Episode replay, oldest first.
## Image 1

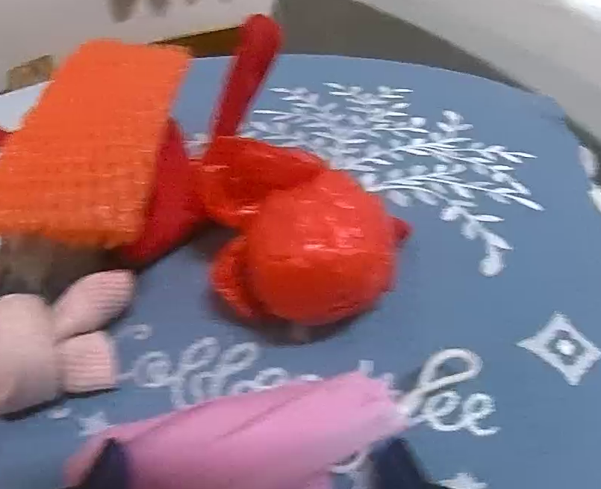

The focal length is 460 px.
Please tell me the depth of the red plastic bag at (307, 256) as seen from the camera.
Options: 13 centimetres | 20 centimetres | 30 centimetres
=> 13 centimetres
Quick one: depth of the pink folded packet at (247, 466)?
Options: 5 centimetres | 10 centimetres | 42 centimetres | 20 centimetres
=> 10 centimetres
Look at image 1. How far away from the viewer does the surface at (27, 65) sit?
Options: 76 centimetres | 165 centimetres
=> 165 centimetres
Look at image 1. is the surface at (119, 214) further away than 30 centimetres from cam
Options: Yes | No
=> No
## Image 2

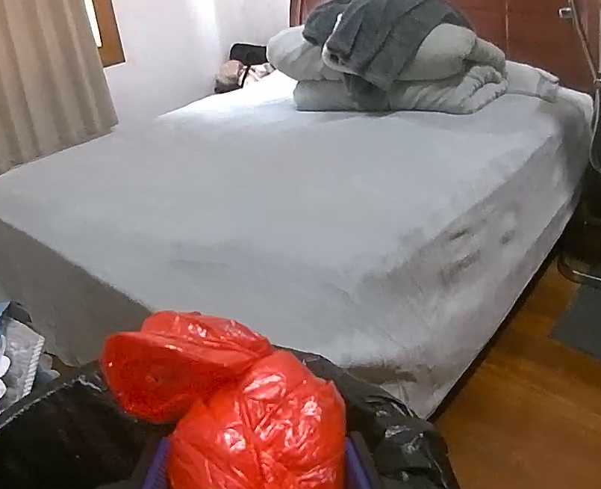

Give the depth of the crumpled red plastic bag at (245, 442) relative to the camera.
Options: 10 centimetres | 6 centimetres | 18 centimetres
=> 10 centimetres
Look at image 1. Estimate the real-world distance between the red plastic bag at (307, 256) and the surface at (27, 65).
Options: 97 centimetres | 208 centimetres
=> 208 centimetres
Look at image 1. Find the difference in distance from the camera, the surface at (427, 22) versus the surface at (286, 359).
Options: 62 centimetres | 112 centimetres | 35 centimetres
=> 62 centimetres
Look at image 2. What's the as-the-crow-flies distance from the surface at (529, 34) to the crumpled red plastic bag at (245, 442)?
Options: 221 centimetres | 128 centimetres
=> 221 centimetres
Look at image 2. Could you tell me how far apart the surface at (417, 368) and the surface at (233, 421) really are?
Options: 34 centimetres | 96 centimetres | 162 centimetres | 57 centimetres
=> 57 centimetres
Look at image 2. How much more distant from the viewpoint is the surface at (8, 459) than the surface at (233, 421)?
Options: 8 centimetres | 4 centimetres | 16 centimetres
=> 16 centimetres
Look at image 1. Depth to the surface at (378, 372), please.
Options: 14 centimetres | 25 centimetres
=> 14 centimetres
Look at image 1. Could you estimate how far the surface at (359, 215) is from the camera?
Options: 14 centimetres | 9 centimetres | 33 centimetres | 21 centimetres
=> 14 centimetres
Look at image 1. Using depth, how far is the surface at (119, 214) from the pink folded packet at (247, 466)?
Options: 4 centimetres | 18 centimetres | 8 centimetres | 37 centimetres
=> 8 centimetres
